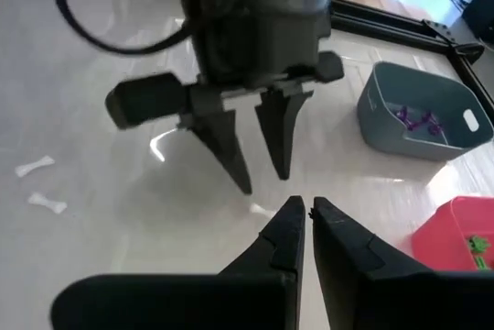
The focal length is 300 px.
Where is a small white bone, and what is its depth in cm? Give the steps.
Position in the image: (37, 200)
Edge pixels: (30, 196), (64, 209)
Apparent size = √((64 − 30)² + (209 − 196)²) = 36 px
Physical size ≈ 2.6 cm
Distance from the camera = focal length × physical size / apparent size = 300 × 2.6 / 36 = 21.7 cm
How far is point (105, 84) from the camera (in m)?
0.292
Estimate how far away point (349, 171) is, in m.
0.328
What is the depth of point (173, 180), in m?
0.259
